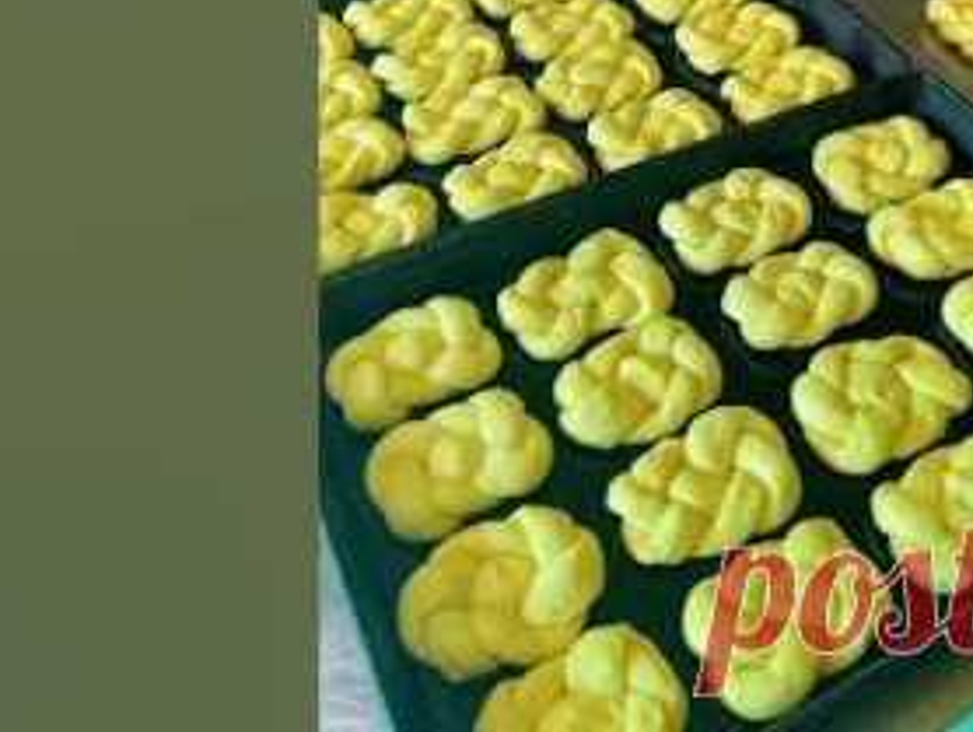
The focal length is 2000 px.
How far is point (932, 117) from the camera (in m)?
1.313
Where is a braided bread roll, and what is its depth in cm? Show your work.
Location: (502, 593)
Opposite edges: (404, 642), (600, 544)
Size in pixels = √((600 − 404)² + (642 − 544)²) = 219 px
True size ≈ 11.5 cm
Depth = focal length × true size / size in pixels = 2000 × 11.5 / 219 = 105.0 cm
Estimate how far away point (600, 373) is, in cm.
114.4
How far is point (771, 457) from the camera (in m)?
1.108
